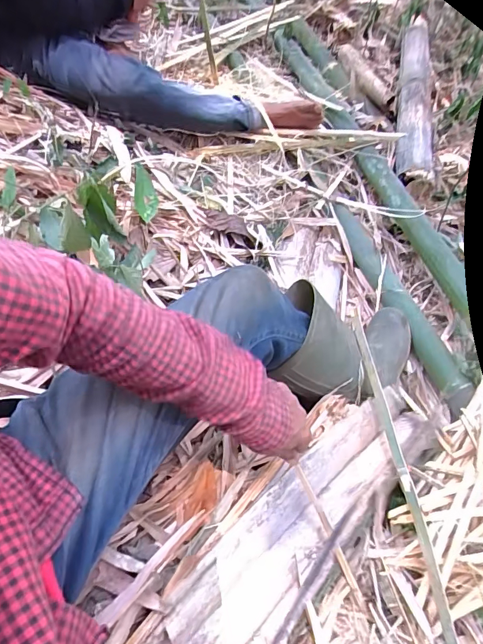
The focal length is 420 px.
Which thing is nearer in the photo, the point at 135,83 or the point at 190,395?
the point at 190,395

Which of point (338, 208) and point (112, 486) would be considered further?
point (338, 208)

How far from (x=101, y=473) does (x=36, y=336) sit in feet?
0.635

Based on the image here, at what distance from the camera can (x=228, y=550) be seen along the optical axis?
49.0 centimetres

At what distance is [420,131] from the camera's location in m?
1.197

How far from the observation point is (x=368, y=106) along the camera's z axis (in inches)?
54.29

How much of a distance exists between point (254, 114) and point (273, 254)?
0.467 metres

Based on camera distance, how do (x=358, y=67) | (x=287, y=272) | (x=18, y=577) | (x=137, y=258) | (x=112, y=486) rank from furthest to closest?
(x=358, y=67) > (x=287, y=272) > (x=137, y=258) > (x=112, y=486) > (x=18, y=577)

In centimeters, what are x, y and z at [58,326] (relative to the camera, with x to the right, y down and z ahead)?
(-11.6, 0.3, 26.5)

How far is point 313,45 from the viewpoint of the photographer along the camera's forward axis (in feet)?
5.220

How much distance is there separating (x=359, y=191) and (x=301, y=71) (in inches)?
22.52

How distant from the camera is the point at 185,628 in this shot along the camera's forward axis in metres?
0.445

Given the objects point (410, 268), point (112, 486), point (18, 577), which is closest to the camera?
point (18, 577)

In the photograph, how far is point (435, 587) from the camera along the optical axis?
537 mm

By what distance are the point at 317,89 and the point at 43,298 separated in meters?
1.341

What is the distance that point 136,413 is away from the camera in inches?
16.21

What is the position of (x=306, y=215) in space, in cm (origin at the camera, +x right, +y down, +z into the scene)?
(15.9, -25.8, 101.1)

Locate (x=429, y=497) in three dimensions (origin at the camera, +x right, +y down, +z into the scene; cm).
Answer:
(26.5, 24.7, 58.8)

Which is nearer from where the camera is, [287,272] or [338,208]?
[287,272]

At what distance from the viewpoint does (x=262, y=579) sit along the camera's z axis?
0.507m

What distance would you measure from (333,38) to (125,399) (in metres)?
1.667

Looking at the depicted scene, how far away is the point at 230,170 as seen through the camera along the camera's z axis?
3.513 feet

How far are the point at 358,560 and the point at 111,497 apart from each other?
0.356 meters
